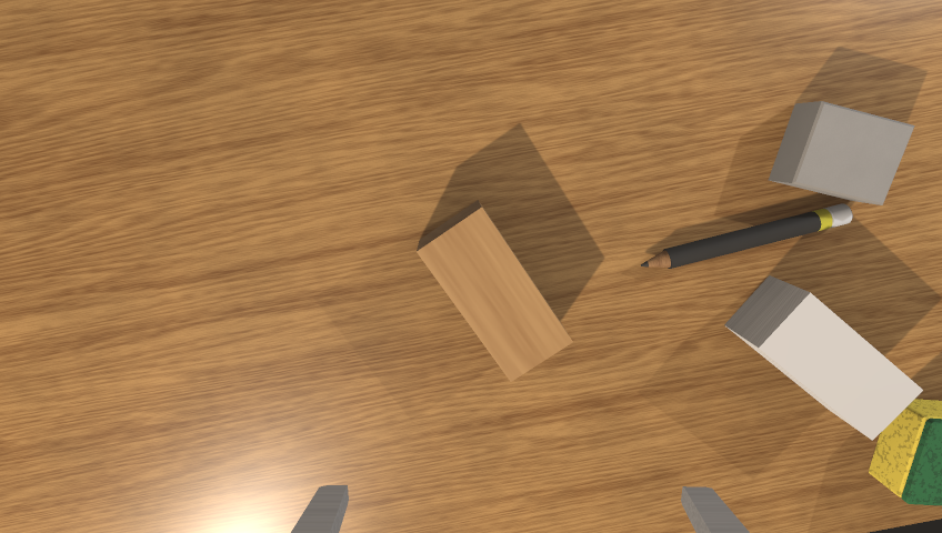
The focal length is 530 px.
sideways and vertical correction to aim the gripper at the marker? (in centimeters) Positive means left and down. [-16.8, -1.8]
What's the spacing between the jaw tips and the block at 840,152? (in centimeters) 30.7
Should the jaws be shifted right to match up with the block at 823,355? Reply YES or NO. YES.
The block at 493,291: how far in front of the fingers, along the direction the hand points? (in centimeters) 18.6
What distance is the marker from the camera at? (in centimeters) 34.4
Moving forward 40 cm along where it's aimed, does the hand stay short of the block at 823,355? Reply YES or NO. NO.
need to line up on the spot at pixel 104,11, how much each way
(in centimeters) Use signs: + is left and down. [22.5, -15.1]
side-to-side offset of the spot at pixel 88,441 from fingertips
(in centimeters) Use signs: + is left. 27.9
